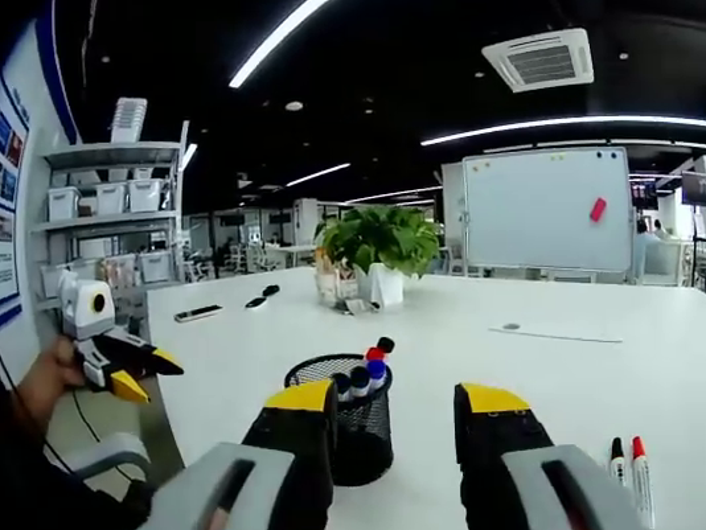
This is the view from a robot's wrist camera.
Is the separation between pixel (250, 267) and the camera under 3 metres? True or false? False.
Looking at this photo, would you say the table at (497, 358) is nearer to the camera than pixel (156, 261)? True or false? True.
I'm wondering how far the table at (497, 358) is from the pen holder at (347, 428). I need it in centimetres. The vector from the pen holder at (347, 428) to the table at (497, 358) has a length of 32.4 centimetres.
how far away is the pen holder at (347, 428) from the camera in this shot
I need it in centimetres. In this image, the depth of the pen holder at (347, 428) is roughly 18.1 centimetres.
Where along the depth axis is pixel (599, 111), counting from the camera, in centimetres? Measured from the camera, pixel (599, 111) is 219.6 centimetres away.
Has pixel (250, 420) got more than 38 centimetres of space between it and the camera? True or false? False.
